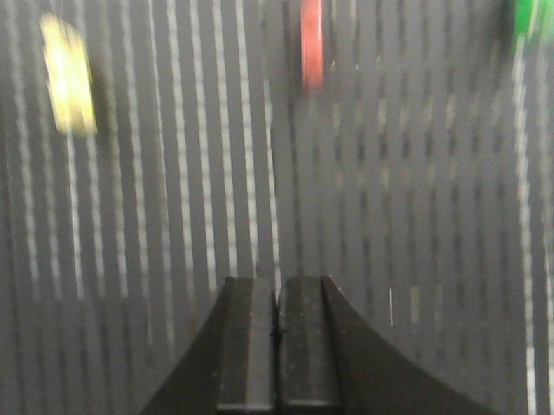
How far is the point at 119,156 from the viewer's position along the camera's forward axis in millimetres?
319

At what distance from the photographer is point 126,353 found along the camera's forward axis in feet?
1.047

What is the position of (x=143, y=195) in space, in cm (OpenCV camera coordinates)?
(-9.9, 0.1, 32.0)

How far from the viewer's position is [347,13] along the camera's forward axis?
31.7cm

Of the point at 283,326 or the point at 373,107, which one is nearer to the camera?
the point at 283,326

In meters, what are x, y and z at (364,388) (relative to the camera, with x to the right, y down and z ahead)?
(0.013, 0.029, 0.065)

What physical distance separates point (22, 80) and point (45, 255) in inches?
5.16

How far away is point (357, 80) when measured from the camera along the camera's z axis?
1.040ft

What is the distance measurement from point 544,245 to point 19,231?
38.7 cm

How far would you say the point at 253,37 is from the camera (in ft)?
1.042

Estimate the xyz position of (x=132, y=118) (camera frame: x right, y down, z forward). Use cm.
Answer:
(-10.7, -5.7, 31.9)

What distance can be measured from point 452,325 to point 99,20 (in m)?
0.343

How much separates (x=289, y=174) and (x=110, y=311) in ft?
0.550

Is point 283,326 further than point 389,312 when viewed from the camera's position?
No

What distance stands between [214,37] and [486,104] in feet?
0.672

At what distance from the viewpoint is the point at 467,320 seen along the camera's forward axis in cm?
31.5

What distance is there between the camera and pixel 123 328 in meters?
0.319

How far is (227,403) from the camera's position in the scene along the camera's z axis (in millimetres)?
67

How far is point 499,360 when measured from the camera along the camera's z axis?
12.38 inches

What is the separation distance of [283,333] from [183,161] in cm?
24.6
